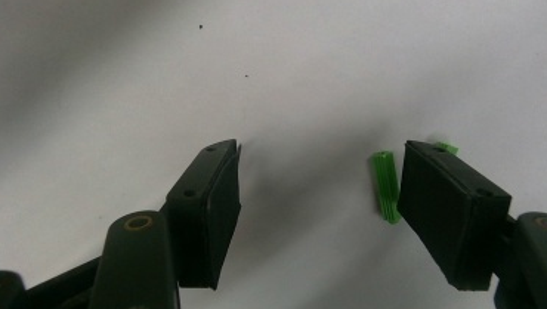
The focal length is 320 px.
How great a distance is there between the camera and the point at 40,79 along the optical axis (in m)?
0.122

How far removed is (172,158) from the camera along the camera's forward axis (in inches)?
4.81

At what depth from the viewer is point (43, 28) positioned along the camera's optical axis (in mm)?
119

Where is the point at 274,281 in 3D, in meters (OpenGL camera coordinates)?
(0.000, -0.050, -0.126)

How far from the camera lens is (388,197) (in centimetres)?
11.3

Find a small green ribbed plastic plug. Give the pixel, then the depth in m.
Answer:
[385,185], 0.113 m

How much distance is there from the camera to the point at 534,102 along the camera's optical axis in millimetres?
103

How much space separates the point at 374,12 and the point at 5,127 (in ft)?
0.470

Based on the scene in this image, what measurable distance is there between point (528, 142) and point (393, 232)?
0.181 ft

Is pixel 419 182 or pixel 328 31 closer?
pixel 419 182

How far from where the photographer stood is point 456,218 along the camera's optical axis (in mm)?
70

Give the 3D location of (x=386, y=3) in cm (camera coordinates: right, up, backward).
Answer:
(3.7, 4.9, -10.4)

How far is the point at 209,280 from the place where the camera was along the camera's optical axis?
0.227 ft

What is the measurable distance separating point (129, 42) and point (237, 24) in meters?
0.039

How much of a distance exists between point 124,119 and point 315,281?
9.5 cm

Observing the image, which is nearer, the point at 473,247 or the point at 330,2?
the point at 473,247

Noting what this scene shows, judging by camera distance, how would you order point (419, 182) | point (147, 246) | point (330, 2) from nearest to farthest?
point (147, 246), point (419, 182), point (330, 2)

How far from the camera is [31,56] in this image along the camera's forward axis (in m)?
0.121
